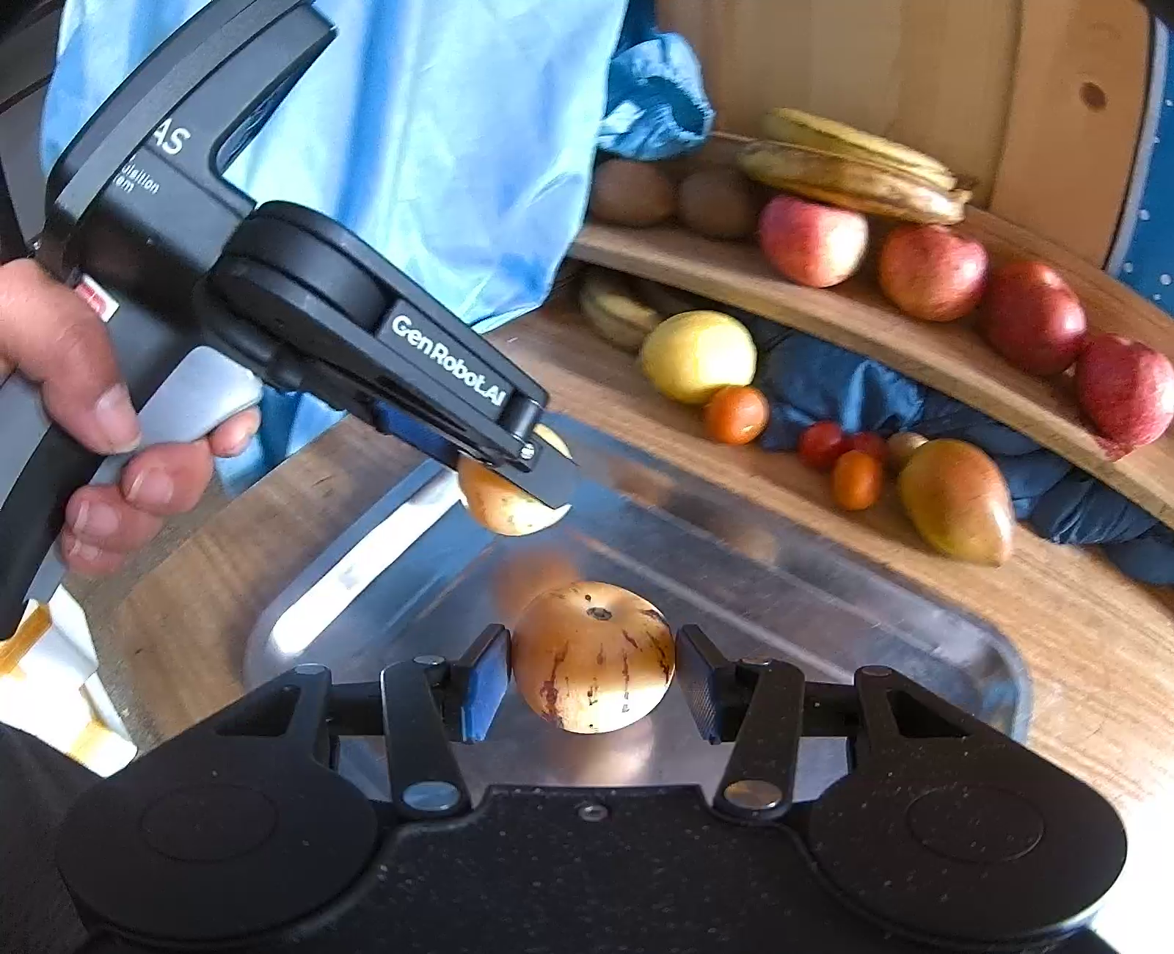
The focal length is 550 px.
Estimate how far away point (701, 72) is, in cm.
31.0
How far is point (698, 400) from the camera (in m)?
0.302
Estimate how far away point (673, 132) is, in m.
0.299
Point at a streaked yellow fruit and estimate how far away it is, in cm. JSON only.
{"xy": [593, 657], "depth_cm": 12.8}
